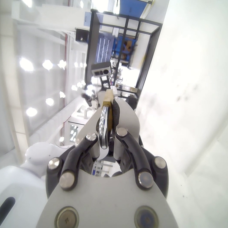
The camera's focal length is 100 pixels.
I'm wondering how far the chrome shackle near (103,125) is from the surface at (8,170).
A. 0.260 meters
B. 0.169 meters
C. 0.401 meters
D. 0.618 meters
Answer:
C.
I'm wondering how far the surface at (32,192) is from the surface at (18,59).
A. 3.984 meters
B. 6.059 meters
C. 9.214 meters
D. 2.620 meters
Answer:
A.
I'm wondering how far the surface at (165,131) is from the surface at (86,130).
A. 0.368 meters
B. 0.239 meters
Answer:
B.
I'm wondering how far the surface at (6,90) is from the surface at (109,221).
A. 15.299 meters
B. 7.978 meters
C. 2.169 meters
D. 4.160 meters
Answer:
D.
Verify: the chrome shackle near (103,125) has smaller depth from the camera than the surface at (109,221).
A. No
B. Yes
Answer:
A.
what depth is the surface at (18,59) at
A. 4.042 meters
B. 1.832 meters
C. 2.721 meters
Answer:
C.
